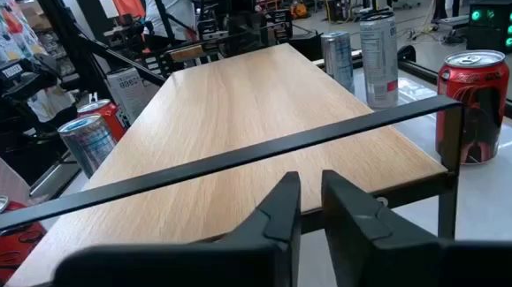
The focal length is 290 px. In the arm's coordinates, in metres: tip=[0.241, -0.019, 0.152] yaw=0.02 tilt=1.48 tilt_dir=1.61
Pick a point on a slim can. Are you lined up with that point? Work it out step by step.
Slim can: pixel (473, 75)
Spot straight below the gripper: (315, 224)
Gap right in the image ≈ 0.183 m
Gap up in the image ≈ 0.203 m
Image right, in the arm's axes = (cos(yaw), sin(yaw)) = (cos(0.02), sin(0.02)) = (1.000, 0.020)
Image up, in the arm's axes = (-sin(yaw), cos(yaw)) = (-0.020, 1.000)
Move = gap right × image right + gap up × image up = 0.183 × (1.000, 0.020) + 0.203 × (-0.020, 1.000) = (0.179, 0.207) m
New position = tip + move = (0.241, -0.019) + (0.179, 0.207) = (0.420, 0.188) m
Length of the move = √(0.179² + 0.207²) = 0.274 m
Lined up (within 0.02 m)? 0.274 ≥ 0.02, so no
